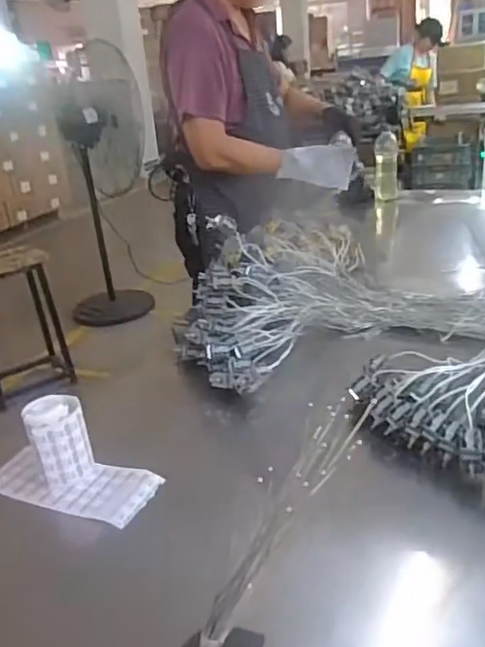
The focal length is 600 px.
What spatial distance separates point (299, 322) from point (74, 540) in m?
0.524

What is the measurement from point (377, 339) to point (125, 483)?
59.1 centimetres

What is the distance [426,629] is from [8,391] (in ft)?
7.617

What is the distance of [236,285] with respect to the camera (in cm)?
110.8

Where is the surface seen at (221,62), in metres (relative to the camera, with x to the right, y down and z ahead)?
(-0.051, -0.633, 1.464)

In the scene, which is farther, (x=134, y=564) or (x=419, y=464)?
(x=134, y=564)

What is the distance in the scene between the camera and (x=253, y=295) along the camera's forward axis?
3.779 ft

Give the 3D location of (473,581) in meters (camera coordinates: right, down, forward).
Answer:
(0.246, 0.275, 0.640)

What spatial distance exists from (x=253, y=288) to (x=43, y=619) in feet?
2.122

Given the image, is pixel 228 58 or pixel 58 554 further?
pixel 228 58

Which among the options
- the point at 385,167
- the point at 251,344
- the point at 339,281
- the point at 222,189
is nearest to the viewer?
the point at 251,344

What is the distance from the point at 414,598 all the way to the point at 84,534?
515 mm

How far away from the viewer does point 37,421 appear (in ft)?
2.624

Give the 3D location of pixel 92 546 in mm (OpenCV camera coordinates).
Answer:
(-232, 345, 931)

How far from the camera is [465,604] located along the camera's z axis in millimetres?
620

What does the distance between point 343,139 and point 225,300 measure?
2.804ft

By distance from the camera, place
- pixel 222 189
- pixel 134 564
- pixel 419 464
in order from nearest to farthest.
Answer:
1. pixel 419 464
2. pixel 134 564
3. pixel 222 189

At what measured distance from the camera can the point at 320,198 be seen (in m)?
2.178

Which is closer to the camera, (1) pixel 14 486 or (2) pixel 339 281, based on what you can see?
(1) pixel 14 486

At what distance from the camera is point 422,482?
2.624 ft

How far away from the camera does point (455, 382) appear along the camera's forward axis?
2.859 feet

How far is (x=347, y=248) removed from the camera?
1.492 meters

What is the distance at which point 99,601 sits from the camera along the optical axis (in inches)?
36.02
